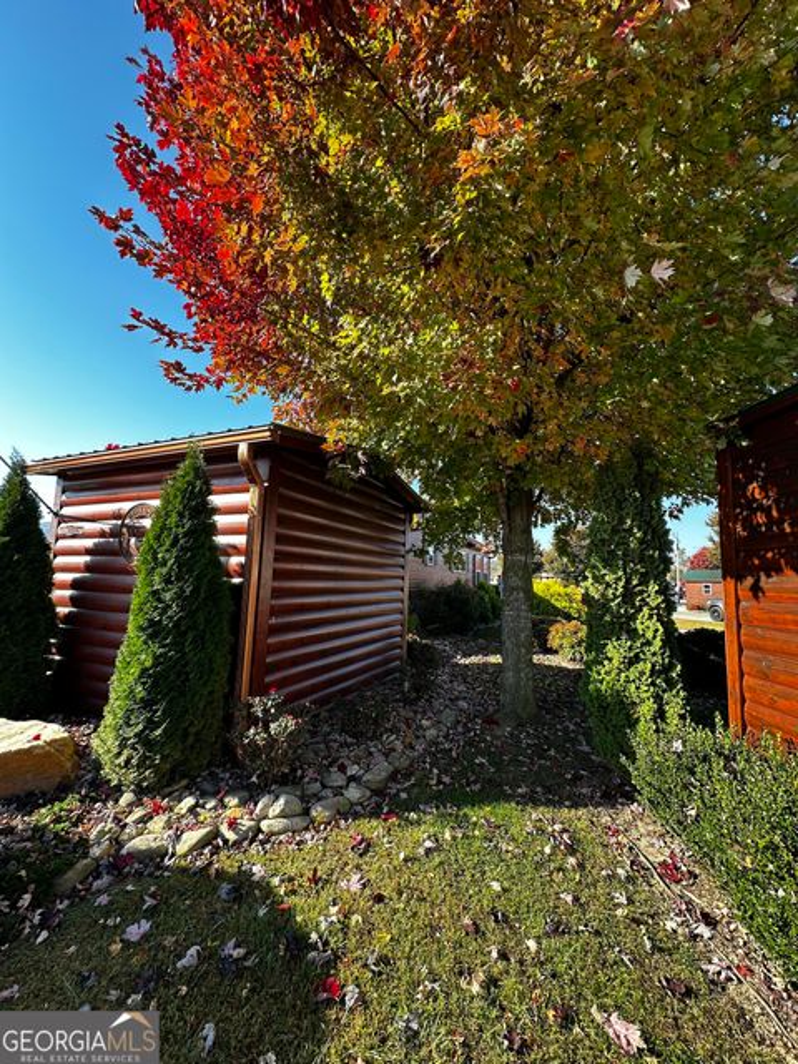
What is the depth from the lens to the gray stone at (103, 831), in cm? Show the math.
Edge pixels: (89, 835), (120, 828)
Real size across the view ≈ 24.6 cm
Apparent size = √((120 − 89)² + (835 − 828)²) = 32 px
Focal length ≈ 440 px
Distance = focal length × real size / apparent size = 440 × 24.6 / 32 = 338.2 cm
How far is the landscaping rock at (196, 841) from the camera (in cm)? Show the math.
Edge pixels: (174, 850), (217, 828)
Real size across the view ≈ 36.9 cm
Apparent size = √((217 − 174)² + (850 − 828)²) = 48 px
Distance = focal length × real size / apparent size = 440 × 36.9 / 48 = 338.2 cm
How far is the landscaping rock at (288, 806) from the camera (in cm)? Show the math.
Edge pixels: (268, 812), (303, 812)
Real size across the view ≈ 29.9 cm
Apparent size = 303 − 268 = 35 px
Distance = focal length × real size / apparent size = 440 × 29.9 / 35 = 375.9 cm
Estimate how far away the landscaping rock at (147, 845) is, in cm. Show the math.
Edge pixels: (120, 853), (169, 846)
Real size across the view ≈ 37.3 cm
Apparent size = √((169 − 120)² + (853 − 846)²) = 49 px
Distance = focal length × real size / apparent size = 440 × 37.3 / 49 = 334.9 cm
